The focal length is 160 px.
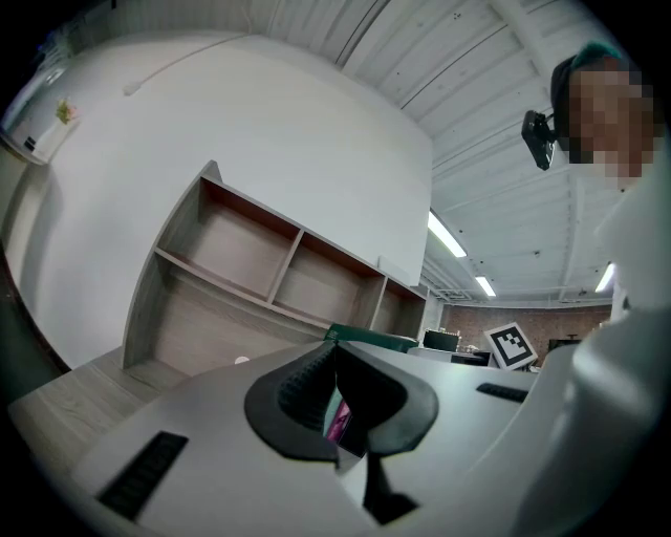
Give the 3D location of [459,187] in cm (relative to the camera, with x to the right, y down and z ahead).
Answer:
(155.1, -98.0, 154.4)

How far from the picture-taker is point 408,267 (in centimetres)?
76.2

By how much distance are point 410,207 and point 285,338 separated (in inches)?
35.56

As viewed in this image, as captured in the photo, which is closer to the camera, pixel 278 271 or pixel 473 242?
pixel 278 271

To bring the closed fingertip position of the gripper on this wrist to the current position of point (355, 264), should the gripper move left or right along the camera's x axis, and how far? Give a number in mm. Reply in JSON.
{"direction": "right", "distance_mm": 62}

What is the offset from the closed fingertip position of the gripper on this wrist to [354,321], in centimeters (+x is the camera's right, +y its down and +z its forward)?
(6.4, 14.4, 43.2)

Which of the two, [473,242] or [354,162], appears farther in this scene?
[473,242]

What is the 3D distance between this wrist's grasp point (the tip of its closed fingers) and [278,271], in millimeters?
388

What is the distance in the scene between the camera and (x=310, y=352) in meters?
0.090

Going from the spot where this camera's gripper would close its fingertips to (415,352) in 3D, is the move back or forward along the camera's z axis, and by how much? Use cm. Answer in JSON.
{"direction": "forward", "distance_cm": 6.8}

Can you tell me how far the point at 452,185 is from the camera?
1.573 m

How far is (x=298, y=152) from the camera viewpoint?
56.3cm

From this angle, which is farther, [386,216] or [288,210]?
[386,216]

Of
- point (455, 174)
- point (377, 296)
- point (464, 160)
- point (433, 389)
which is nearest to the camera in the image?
point (433, 389)

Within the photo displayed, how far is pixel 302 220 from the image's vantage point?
545 millimetres

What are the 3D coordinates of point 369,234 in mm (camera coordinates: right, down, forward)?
(152, -138, 672)

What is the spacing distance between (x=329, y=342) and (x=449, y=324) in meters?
6.357

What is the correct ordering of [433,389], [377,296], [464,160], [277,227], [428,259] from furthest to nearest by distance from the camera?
1. [428,259]
2. [464,160]
3. [377,296]
4. [277,227]
5. [433,389]

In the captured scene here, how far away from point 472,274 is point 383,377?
14.404ft

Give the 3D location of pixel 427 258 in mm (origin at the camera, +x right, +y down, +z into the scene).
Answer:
(2076, -169, 3255)

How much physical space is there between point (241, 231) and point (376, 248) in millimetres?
531

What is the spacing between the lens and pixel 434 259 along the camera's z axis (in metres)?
3.311

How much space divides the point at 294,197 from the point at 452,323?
6245 millimetres

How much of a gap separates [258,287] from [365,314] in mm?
354

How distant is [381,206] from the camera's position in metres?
0.725

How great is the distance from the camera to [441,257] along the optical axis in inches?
122.16

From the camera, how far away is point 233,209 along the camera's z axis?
16.68 inches
